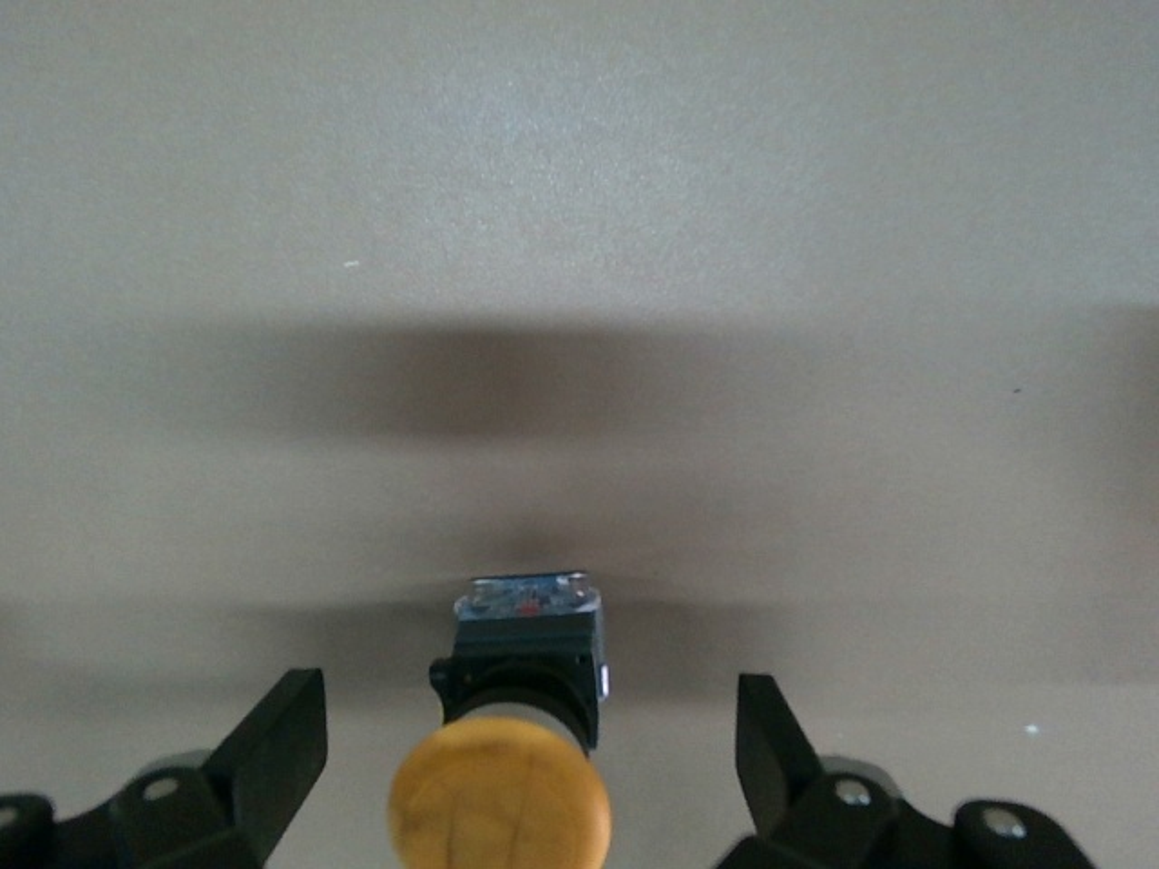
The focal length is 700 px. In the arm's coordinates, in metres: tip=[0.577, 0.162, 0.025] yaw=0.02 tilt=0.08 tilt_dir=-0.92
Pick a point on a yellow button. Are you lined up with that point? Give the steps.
Yellow button: pixel (493, 792)
Where the gripper would land: (537, 692)
Offset right in the picture ≈ -0.006 m
Offset up in the picture ≈ 0.009 m (measured parallel to the ground, though from here the point appears below the landing spot)
Picture right, in the arm's axes = (cos(yaw), sin(yaw)) = (cos(0.02), sin(0.02)) = (1.000, 0.020)
Picture up, in the arm's axes = (-sin(yaw), cos(yaw)) = (-0.020, 1.000)
Move = offset right · picture right + offset up · picture up = -0.006 · (1.000, 0.020) + 0.009 · (-0.020, 1.000) = (-0.006, 0.009) m
Goal = tip + move = (0.577, 0.162) + (-0.006, 0.009) = (0.571, 0.171) m
Distance to move = √((-0.006)² + 0.009²) = 0.011 m
Lined up (within 0.02 m)? 0.011 < 0.02, so yes
